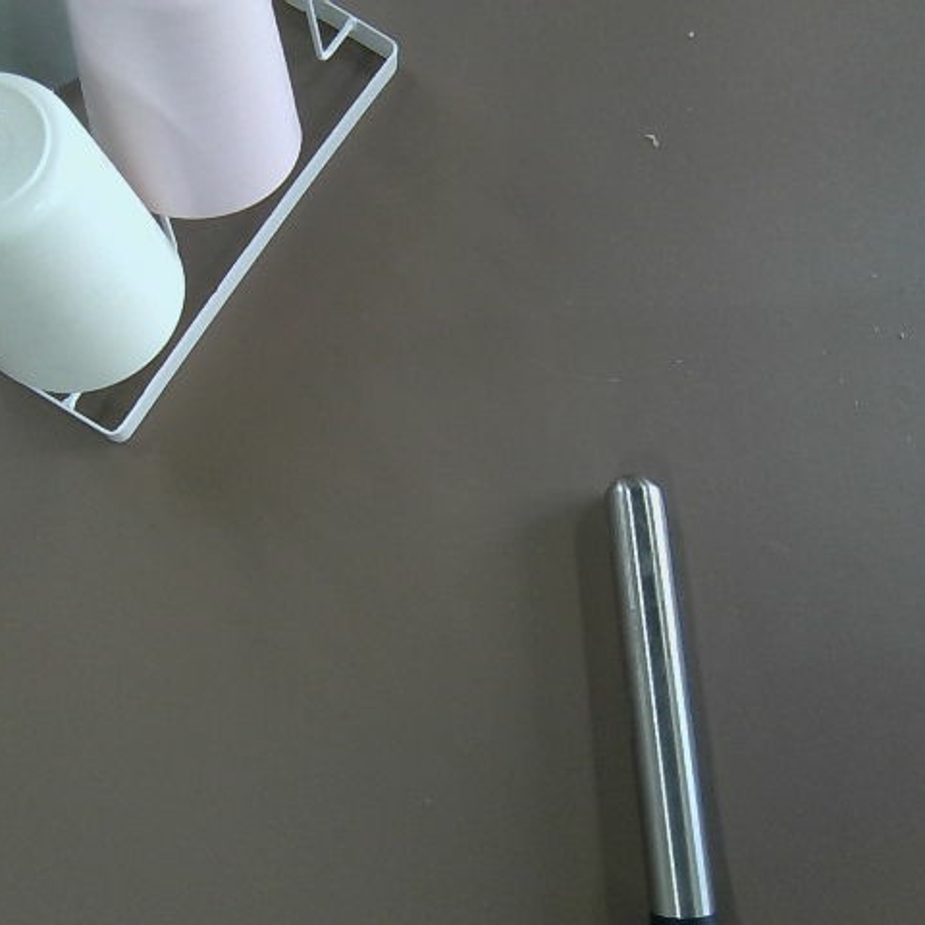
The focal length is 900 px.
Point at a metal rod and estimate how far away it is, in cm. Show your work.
Pixel: (681, 881)
Edge pixels: (635, 702), (689, 696)
Span in the image = √((689 - 635)² + (702 - 696)²) = 54 px
Physical span ≈ 2.1 cm
Depth = focal length × physical span / span in the image = 900 × 2.1 / 54 = 35.0 cm
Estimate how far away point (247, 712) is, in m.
0.369
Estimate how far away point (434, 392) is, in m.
0.401
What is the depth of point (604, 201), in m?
0.423
